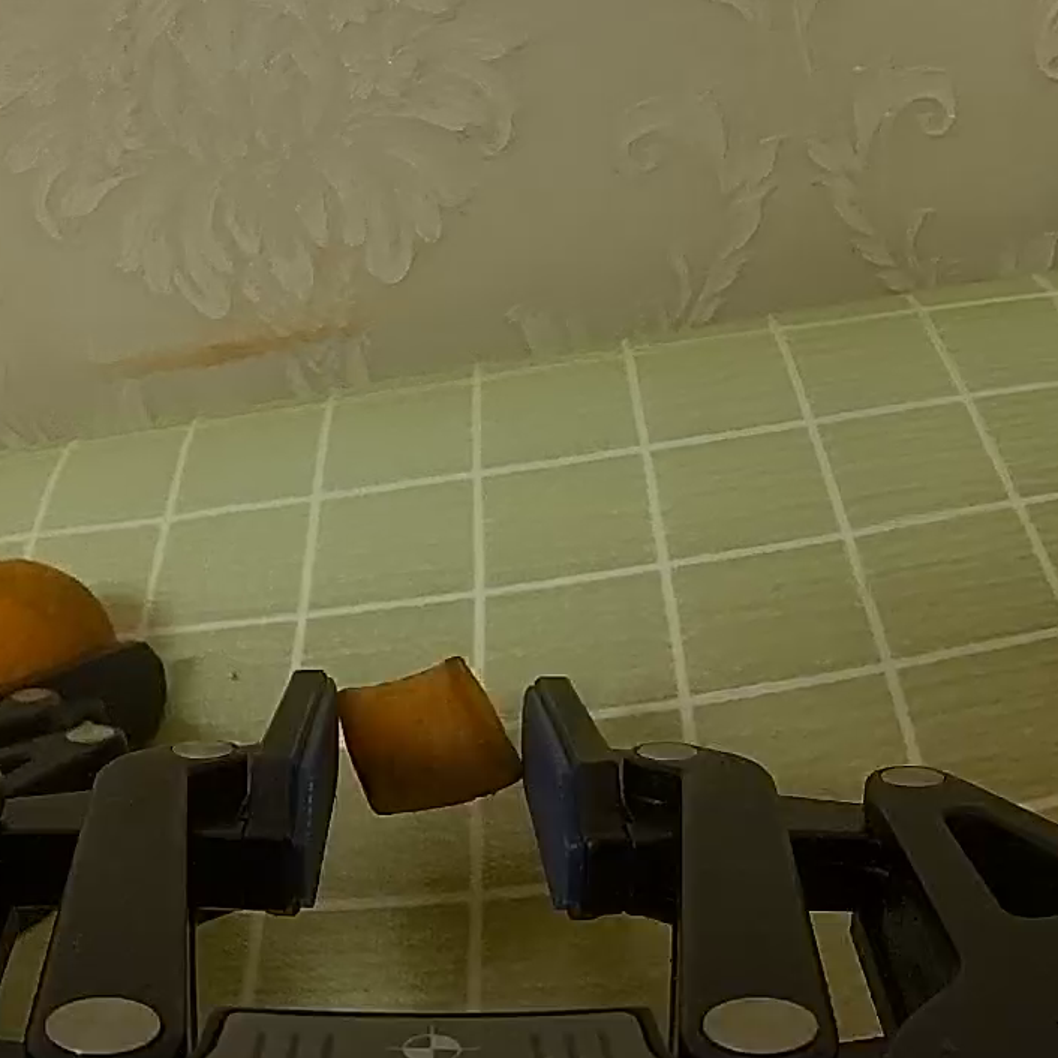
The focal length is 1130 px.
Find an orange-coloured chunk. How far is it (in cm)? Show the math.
Pixel: (430, 736)
Edges: (409, 674), (449, 806)
Size in the image = √((449 - 409)² + (806 - 674)²) = 138 px
Real size ≈ 1.7 cm
Distance from the camera = focal length · real size / size in the image = 1130 · 1.7 / 138 = 13.9 cm
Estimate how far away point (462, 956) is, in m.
0.165
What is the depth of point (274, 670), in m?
0.223
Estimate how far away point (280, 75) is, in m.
0.261
